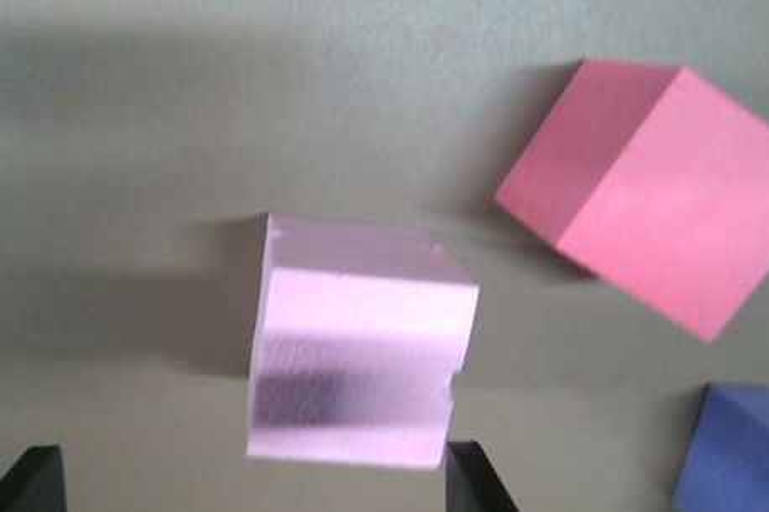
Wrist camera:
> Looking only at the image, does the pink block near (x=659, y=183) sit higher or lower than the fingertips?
Higher
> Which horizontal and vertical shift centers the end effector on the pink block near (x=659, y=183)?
Right 11.2 centimeters, up 6.6 centimeters
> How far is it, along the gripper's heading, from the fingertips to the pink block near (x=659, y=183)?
2.5 centimeters
